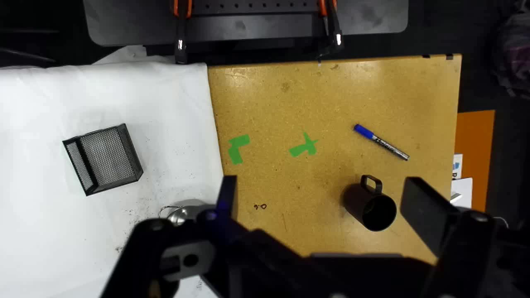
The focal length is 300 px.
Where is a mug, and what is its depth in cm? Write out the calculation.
Pixel: (358, 199)
Edges: (355, 183), (386, 227)
Size in the image = sqrt((386 - 355)**2 + (227 - 183)**2) = 54 px
Real size ~ 11.8 cm
Depth = focal length * real size / size in the image = 300 * 11.8 / 54 = 65.6 cm
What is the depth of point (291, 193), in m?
0.72
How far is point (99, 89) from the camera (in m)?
0.59
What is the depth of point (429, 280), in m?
0.08
